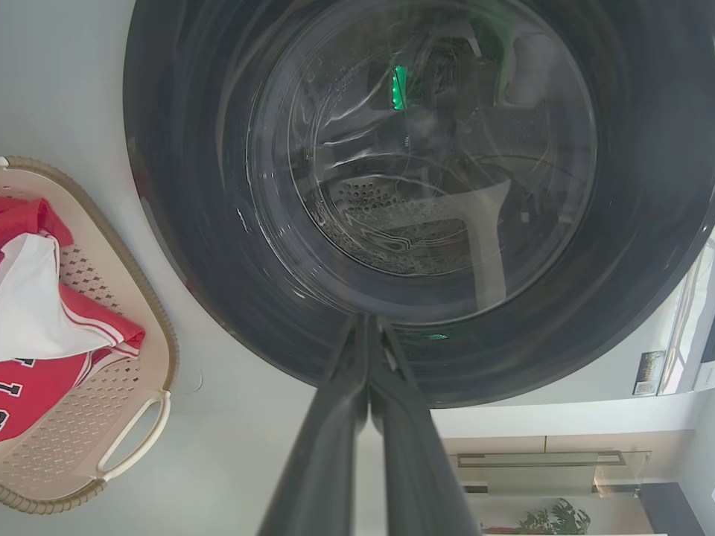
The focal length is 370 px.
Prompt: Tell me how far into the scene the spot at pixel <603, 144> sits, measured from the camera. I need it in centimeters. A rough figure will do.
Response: 27

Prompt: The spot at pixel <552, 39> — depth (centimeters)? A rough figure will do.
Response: 25

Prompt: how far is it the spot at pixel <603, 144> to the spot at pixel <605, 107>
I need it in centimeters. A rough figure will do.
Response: 3

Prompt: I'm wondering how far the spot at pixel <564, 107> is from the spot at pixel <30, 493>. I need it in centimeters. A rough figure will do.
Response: 54

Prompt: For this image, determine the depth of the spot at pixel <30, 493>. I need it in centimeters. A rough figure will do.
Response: 29

